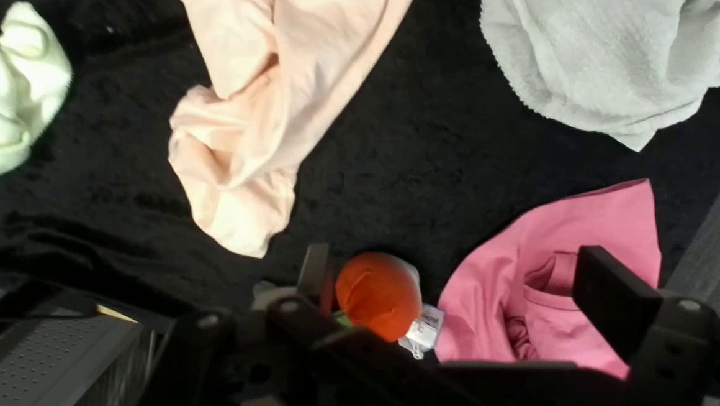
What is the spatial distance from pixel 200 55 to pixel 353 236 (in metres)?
0.212

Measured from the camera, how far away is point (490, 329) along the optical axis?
1.367ft

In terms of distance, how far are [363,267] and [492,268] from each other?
118 mm

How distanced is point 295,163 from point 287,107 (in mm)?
76

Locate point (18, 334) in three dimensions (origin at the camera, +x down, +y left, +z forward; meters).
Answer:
(0.331, 0.860, 1.170)

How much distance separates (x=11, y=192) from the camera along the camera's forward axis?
1.555 feet

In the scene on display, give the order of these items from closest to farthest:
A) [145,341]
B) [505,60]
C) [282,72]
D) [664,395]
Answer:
[664,395] < [282,72] < [505,60] < [145,341]

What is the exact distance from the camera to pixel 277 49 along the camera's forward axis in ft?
1.069

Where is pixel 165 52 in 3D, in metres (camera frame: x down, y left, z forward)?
(-0.131, 0.169, 0.399)

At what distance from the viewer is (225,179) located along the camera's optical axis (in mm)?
342

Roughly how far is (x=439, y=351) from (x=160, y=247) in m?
0.303

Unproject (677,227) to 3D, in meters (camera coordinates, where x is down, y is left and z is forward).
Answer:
(0.022, -0.277, 0.393)

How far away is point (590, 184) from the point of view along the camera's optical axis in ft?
1.280

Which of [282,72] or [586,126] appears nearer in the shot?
[282,72]

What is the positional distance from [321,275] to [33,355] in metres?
1.312

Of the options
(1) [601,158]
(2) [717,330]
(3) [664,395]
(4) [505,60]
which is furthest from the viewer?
(1) [601,158]

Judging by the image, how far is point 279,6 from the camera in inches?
12.72

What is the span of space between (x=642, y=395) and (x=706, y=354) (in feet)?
0.084

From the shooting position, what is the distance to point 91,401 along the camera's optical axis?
4.082ft

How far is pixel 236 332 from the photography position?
110 mm

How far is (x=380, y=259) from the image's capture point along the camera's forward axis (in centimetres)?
41.3

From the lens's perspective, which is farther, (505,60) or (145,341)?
(145,341)

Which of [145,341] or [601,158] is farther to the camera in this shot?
[145,341]
